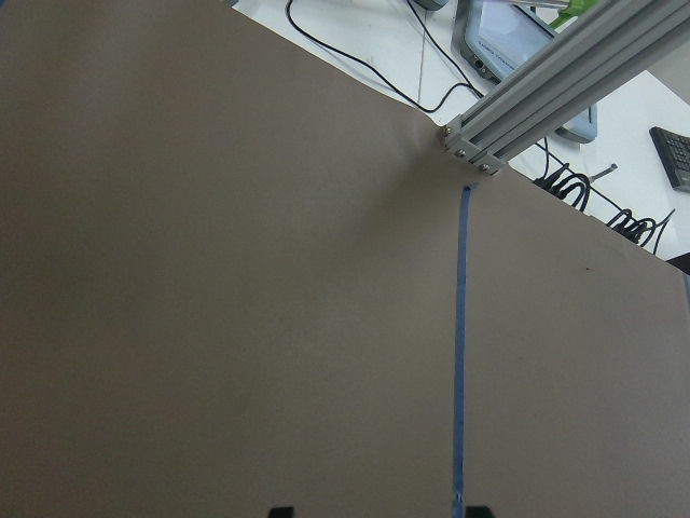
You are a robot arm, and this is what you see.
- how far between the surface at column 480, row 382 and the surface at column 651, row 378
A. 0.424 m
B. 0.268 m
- B
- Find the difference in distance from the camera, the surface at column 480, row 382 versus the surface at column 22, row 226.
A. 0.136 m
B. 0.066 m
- A
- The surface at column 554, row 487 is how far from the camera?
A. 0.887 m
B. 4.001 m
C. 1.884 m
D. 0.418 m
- D
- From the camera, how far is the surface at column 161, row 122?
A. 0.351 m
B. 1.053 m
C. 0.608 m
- A
